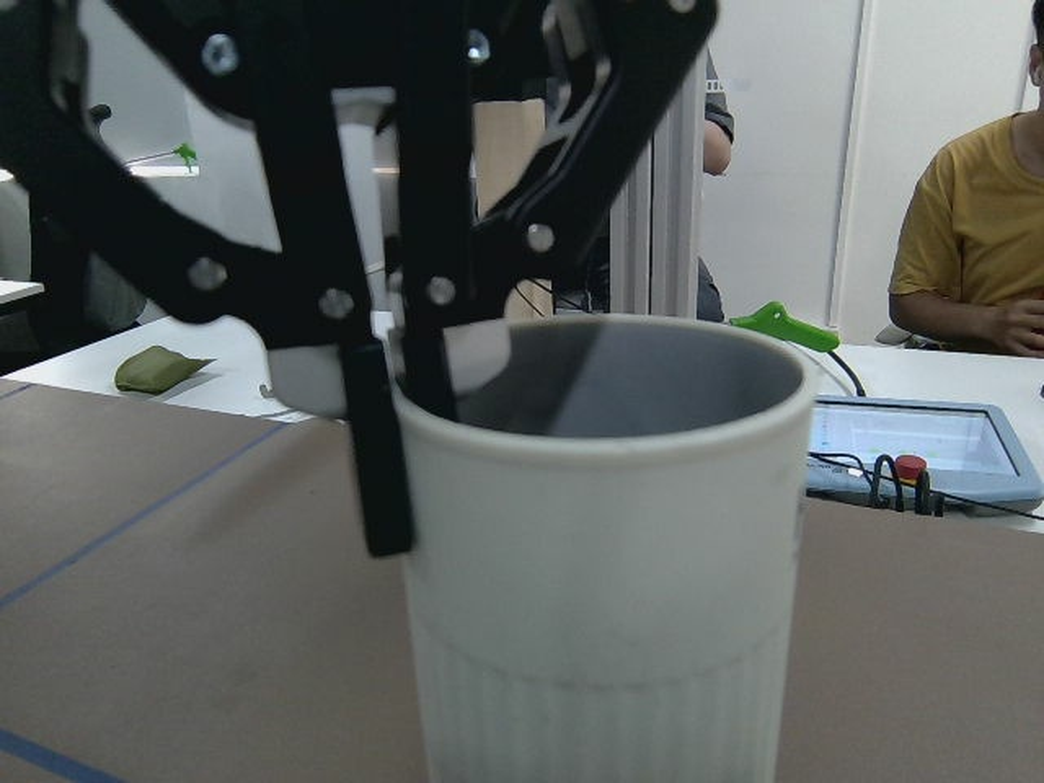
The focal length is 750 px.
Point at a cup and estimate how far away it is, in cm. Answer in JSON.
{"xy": [604, 561], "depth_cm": 11.3}
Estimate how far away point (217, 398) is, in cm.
112.7
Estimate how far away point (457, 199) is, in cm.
12.3
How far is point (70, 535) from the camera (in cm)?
61.8
